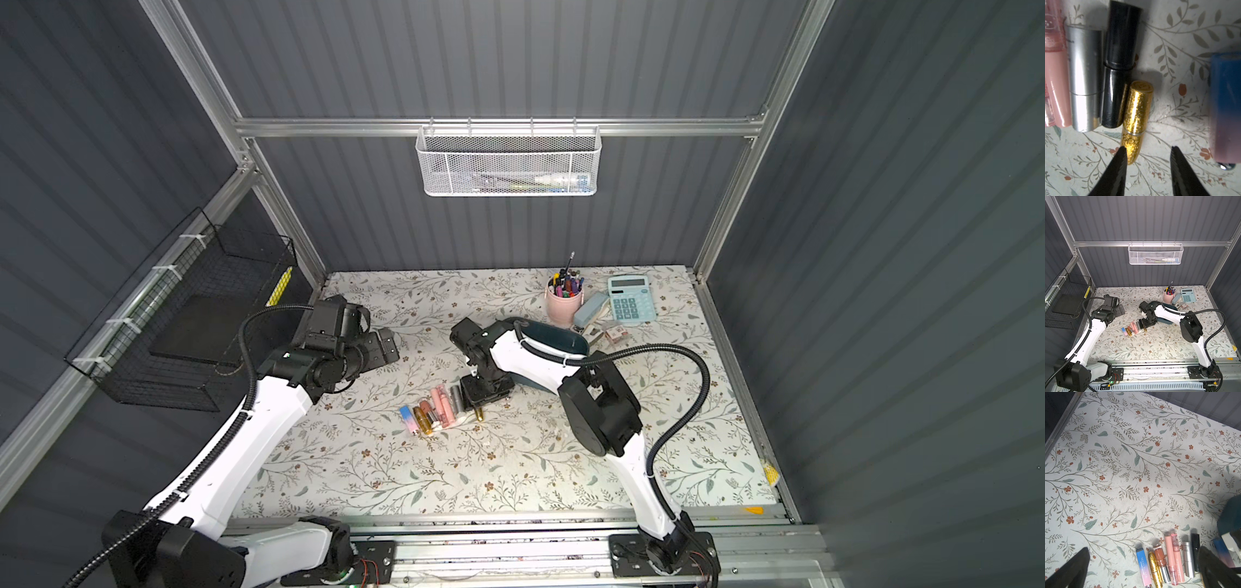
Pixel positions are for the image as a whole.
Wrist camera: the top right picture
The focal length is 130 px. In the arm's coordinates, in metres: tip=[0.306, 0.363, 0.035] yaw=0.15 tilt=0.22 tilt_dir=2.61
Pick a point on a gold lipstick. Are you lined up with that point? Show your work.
Gold lipstick: at (1138, 114)
Spot straight below the gripper: (1156, 131)
Error right in the image ≈ -0.011 m
Error up in the image ≈ 0.026 m
Image right, in the arm's axes = (cos(yaw), sin(yaw)) = (cos(0.15), sin(0.15)) = (0.989, 0.149)
Image up, in the arm's axes = (-sin(yaw), cos(yaw)) = (-0.149, 0.989)
Move = error right · image right + error up · image up = -0.011 · (0.989, 0.149) + 0.026 · (-0.149, 0.989) = (-0.015, 0.024) m
New position = tip + move = (0.306, 0.363) + (-0.015, 0.024) = (0.291, 0.387) m
Length of the move = √((-0.015)² + 0.024²) = 0.028 m
Lined up (within 0.02 m)? 0.028 ≥ 0.02, so no
